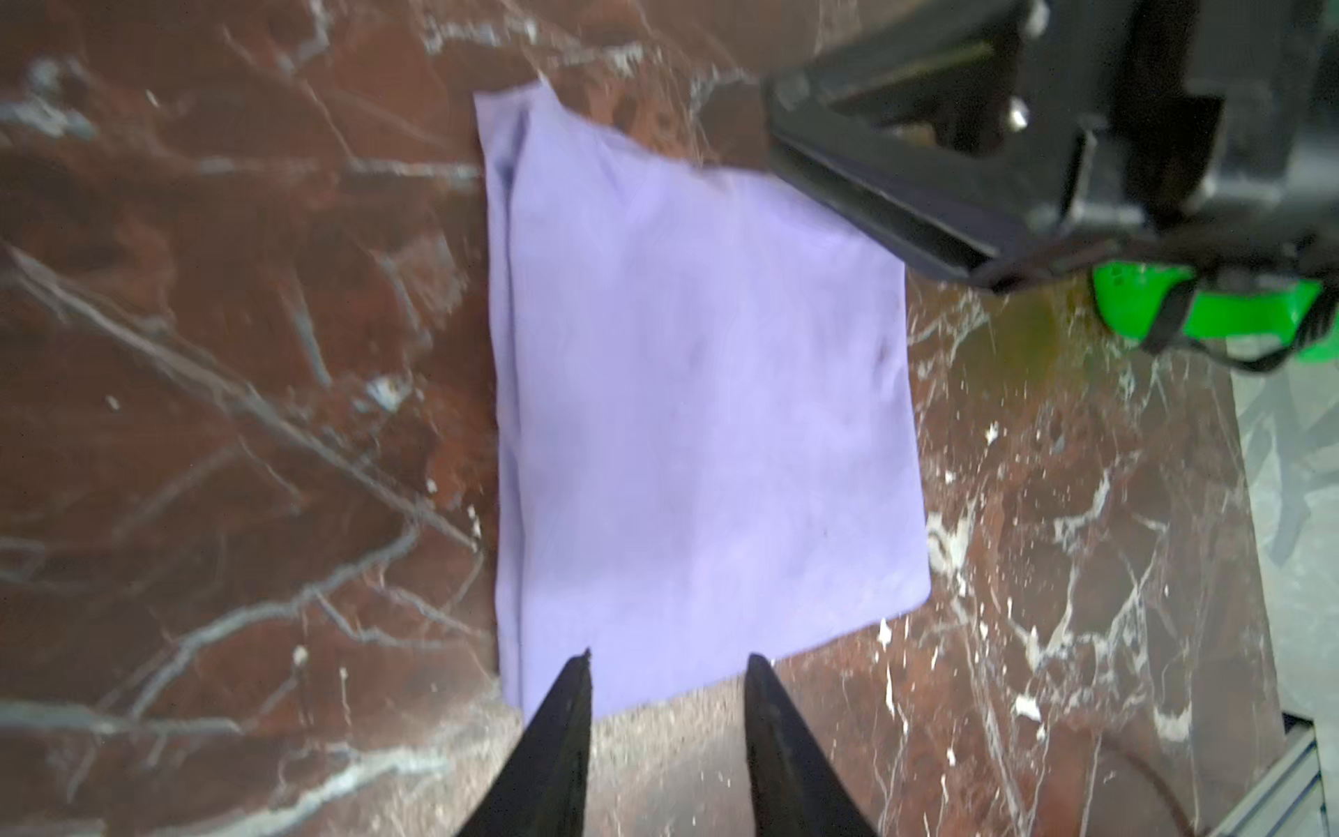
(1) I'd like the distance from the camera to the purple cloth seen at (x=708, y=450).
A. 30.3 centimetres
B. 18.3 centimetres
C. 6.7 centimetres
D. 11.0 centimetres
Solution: B
